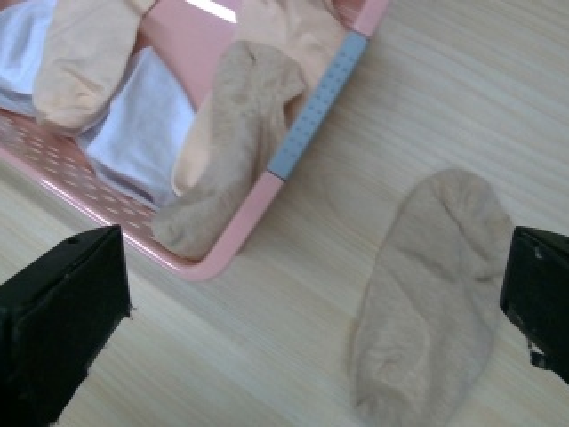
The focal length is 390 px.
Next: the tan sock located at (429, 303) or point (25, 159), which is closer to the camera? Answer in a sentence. Point (25, 159) is the nearer one.
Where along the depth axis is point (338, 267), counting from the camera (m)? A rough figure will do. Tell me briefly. Looks like 0.26 m.
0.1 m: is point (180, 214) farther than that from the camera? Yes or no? yes
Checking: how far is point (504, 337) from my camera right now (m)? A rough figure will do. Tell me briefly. About 0.24 m from the camera.
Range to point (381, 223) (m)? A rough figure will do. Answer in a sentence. I'd estimate 0.26 m.
